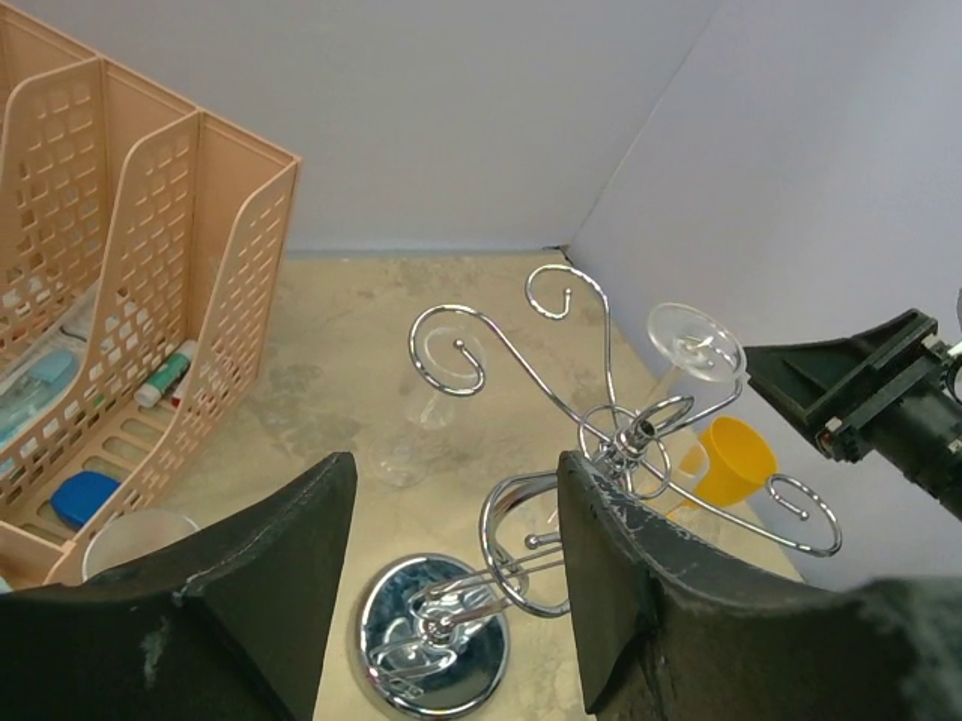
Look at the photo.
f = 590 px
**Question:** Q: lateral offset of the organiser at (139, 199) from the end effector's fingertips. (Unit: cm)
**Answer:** left by 23.9

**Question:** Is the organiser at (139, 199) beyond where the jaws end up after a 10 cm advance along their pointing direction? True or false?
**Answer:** true

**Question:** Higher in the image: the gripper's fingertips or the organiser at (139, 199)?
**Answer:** the organiser at (139, 199)

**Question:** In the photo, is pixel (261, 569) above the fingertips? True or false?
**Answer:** false

